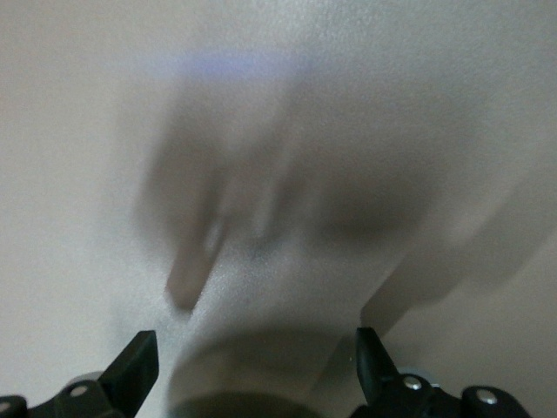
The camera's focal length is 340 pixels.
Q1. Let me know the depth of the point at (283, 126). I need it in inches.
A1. 4.6

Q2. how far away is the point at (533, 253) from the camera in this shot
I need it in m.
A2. 0.126

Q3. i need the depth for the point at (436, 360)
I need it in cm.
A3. 15.1

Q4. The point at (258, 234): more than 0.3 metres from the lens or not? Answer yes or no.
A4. no

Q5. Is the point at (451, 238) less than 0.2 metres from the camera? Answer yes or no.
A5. yes

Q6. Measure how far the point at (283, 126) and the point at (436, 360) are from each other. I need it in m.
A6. 0.124

